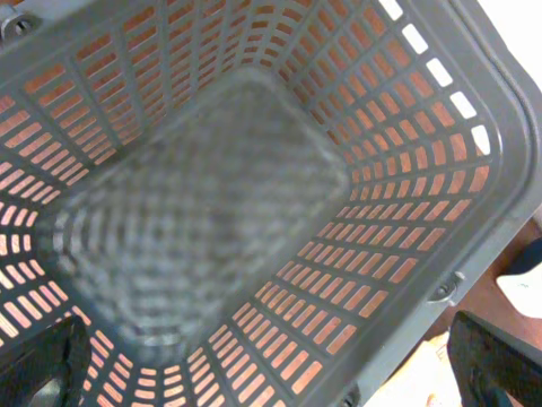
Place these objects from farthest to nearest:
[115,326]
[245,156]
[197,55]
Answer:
[245,156] → [115,326] → [197,55]

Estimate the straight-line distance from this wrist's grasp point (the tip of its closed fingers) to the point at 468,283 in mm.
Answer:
201

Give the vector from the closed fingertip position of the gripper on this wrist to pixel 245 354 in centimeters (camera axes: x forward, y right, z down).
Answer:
(24.0, -2.3, 10.4)

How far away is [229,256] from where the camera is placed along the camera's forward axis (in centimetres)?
45.9

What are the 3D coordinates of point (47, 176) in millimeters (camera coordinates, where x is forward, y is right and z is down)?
(344, -210, -25)

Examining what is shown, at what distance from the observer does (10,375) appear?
0.220 feet

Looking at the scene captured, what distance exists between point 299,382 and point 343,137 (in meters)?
0.313

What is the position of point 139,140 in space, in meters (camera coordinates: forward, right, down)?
(0.429, -0.154, -0.073)

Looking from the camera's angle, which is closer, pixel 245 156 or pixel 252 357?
pixel 252 357

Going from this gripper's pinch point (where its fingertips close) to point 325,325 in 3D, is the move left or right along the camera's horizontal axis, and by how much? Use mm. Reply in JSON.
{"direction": "right", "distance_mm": 44}

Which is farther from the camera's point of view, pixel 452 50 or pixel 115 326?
pixel 115 326

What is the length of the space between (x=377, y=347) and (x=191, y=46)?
0.961 feet

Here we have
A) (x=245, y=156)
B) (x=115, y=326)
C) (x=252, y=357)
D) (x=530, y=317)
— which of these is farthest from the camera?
(x=530, y=317)

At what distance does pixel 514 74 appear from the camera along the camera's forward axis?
0.270 m

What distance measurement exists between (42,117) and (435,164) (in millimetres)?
346

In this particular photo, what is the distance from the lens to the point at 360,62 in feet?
1.200

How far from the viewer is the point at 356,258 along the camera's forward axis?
1.164ft

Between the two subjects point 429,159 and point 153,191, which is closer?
point 429,159

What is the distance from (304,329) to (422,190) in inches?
7.17

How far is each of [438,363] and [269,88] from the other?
0.457 metres

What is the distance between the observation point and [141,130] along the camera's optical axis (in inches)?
16.32

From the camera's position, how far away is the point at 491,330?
3.18 inches

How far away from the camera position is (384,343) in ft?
0.770

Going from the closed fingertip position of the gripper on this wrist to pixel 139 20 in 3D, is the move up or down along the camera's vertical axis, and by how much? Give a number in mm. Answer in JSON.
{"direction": "up", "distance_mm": 161}

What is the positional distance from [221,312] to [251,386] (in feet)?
0.545

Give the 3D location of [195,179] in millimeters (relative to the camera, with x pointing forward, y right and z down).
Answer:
(455, -93, -30)

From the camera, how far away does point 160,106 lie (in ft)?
1.315
